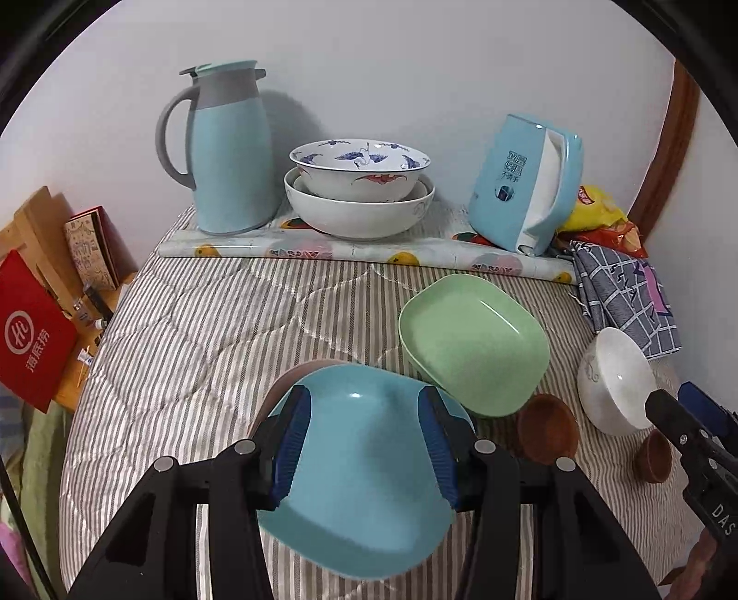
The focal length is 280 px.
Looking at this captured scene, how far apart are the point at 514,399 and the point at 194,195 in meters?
0.445

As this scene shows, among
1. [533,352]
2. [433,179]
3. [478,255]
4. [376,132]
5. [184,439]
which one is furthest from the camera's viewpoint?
[433,179]

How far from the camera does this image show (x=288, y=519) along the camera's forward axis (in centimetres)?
14.6

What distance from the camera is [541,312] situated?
0.314 meters

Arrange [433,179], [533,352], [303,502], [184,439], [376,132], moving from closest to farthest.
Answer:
1. [303,502]
2. [184,439]
3. [533,352]
4. [376,132]
5. [433,179]

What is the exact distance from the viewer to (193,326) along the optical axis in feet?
0.859

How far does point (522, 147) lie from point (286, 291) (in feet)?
1.154

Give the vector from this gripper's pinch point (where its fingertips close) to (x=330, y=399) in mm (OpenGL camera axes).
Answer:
(-25, -25, -81)

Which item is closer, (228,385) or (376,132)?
(228,385)

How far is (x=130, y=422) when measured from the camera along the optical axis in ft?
0.617

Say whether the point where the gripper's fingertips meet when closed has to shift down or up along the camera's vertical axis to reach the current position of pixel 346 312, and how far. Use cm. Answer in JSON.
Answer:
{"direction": "up", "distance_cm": 4.4}

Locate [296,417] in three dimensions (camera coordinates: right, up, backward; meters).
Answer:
(-0.024, -0.034, -0.094)

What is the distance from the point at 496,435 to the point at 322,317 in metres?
0.201

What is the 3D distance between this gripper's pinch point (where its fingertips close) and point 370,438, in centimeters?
8.4

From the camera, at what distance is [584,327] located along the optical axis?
1.004 feet

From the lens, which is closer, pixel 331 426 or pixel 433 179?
pixel 331 426

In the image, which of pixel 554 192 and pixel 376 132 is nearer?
pixel 554 192

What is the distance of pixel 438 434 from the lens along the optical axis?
0.287 ft

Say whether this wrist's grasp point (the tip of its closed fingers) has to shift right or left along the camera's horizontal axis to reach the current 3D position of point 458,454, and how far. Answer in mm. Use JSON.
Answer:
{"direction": "right", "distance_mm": 28}

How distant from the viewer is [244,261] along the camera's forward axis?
0.326 meters

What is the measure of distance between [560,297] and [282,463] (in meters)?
0.410

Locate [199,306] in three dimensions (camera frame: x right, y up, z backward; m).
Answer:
(-0.183, 0.016, -0.277)

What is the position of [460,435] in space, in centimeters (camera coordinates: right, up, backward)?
(3.1, -3.7, -8.2)

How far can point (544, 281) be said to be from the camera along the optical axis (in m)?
0.350

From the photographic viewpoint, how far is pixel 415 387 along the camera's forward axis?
20.2 centimetres

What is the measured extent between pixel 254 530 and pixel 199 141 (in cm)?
37.4
